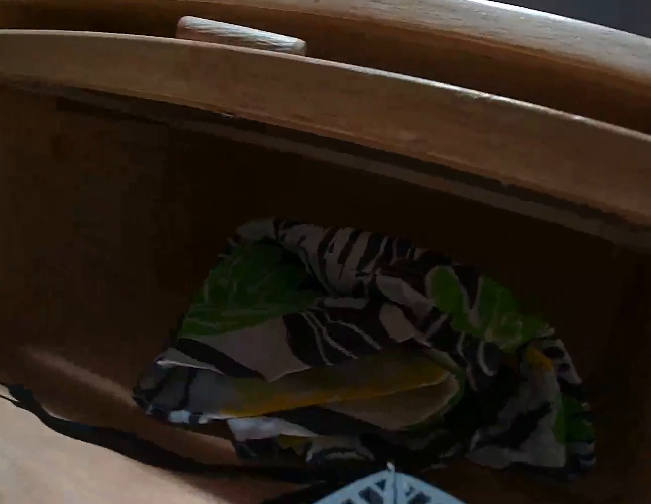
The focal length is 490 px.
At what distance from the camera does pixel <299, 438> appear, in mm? Looking through the camera, pixel <299, 438> is about 224 millimetres away.
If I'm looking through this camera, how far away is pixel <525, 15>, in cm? In this image, the depth of pixel <525, 15> is roughly 14.6 centimetres.
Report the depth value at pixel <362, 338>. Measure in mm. Looking through the camera, pixel <362, 338> is about 252 millimetres away.
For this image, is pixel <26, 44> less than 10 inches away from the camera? yes
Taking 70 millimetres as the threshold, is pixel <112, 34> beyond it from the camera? yes
